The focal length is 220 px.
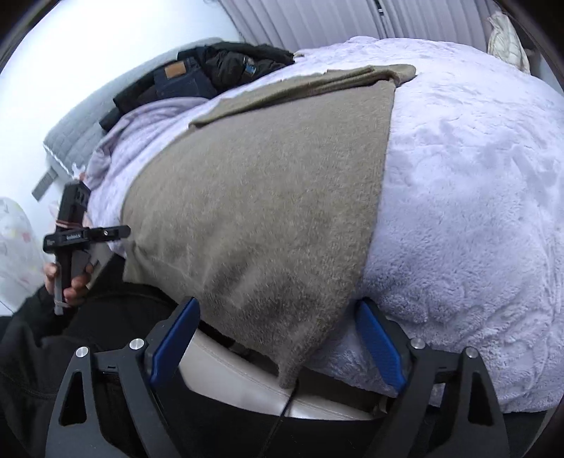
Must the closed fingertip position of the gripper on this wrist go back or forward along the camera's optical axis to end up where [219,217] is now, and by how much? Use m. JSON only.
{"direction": "forward", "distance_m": 0.033}

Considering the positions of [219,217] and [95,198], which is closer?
[219,217]

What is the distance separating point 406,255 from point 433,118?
11.9cm

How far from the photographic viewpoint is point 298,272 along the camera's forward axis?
117 mm

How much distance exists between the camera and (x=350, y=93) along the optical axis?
0.203m

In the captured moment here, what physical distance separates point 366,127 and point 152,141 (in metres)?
0.741

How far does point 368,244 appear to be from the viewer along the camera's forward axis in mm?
99

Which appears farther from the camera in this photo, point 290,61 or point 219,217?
point 290,61

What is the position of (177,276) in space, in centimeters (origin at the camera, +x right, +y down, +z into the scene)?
(-9.9, 3.6, 20.0)

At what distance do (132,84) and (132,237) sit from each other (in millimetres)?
899

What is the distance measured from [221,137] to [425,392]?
312 mm

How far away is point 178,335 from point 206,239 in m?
0.095

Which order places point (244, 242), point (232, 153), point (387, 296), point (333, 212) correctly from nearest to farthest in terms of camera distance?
1. point (387, 296)
2. point (333, 212)
3. point (244, 242)
4. point (232, 153)

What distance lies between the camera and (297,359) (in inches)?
4.89

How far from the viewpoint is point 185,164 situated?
0.254 m

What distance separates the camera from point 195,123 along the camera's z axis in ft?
1.311

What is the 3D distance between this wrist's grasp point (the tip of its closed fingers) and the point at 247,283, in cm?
2.4

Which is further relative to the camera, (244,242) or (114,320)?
(114,320)

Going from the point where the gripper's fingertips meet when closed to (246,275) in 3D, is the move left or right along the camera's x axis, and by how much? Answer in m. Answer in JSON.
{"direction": "left", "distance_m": 0.021}

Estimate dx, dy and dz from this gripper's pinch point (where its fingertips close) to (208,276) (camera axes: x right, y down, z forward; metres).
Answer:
(-0.054, -0.009, 0.032)

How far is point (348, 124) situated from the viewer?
15.2 centimetres

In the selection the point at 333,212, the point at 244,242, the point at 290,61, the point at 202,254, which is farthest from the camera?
the point at 290,61

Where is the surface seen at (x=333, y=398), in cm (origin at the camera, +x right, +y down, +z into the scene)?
(5.7, 15.6, 16.7)

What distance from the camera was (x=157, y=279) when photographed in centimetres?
25.1

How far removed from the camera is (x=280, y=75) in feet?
1.698

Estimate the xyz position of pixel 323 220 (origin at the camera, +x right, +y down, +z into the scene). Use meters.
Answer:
(0.026, -0.011, 0.117)

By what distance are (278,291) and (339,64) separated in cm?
59.4
